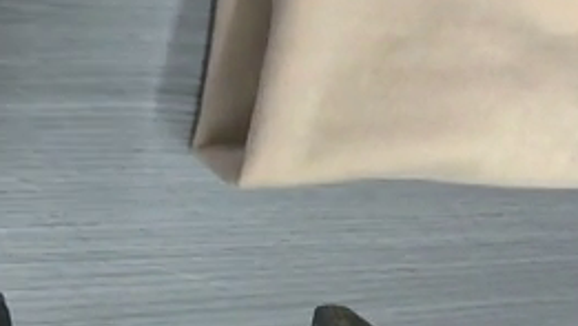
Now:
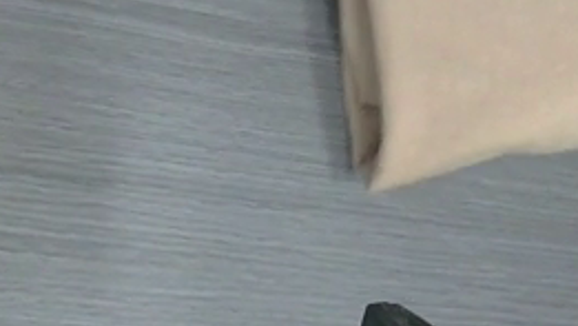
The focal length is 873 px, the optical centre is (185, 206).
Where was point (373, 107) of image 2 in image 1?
moved
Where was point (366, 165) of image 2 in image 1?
moved
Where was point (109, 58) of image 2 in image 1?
out of view
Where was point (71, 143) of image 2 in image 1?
out of view
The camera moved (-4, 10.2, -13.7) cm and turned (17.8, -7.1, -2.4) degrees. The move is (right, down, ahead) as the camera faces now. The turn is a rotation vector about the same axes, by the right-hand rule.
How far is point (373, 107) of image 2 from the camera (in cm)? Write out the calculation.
Match in image 1: it moved, so can't triangulate
Depth ≈ 32.7 cm
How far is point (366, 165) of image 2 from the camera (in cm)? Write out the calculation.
Match in image 1: it moved, so can't triangulate
Depth ≈ 33.9 cm
